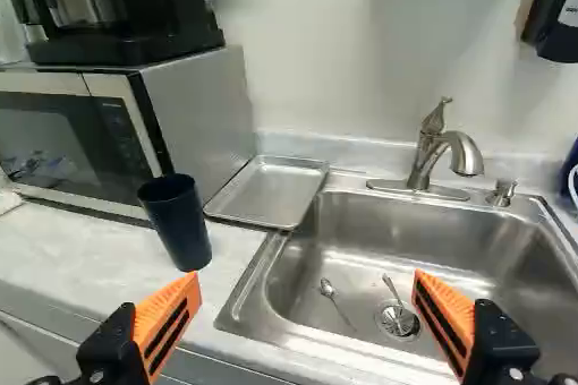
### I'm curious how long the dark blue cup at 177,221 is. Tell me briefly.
Maybe 180 mm.

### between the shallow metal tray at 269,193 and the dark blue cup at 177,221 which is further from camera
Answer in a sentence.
The shallow metal tray, it's more distant.

